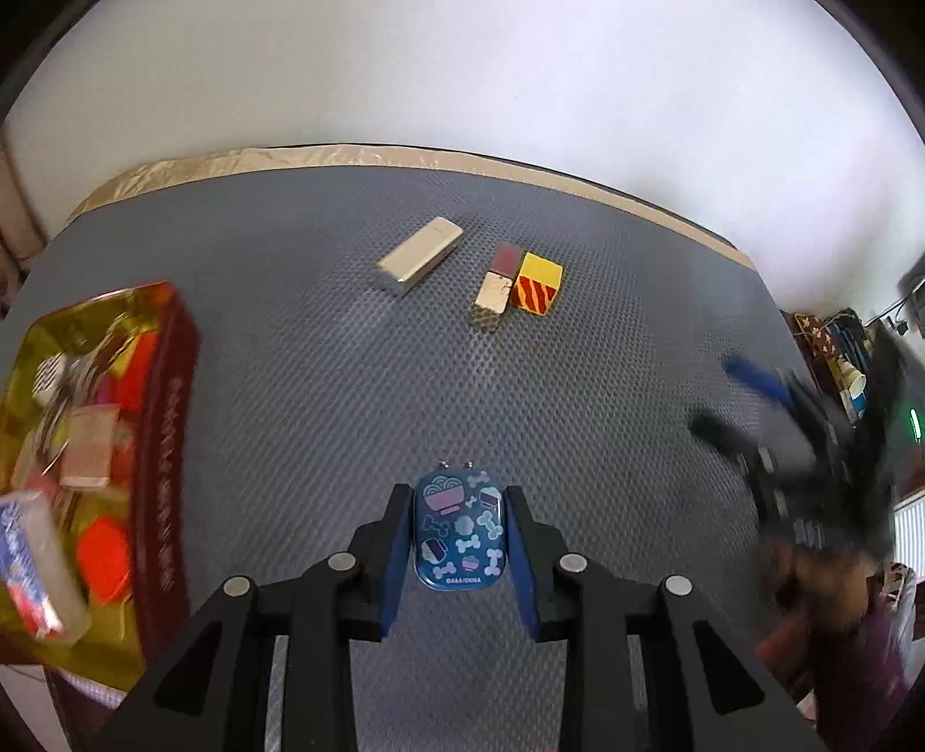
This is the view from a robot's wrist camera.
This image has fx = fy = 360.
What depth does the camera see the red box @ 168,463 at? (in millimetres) About 143mm.
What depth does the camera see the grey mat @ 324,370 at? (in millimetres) About 209mm.
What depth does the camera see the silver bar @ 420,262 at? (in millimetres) About 242mm.
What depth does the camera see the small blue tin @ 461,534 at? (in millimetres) About 100mm.
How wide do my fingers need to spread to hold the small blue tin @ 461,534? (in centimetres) About 2.8cm.
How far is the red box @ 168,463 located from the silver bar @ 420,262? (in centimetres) About 21.0cm.
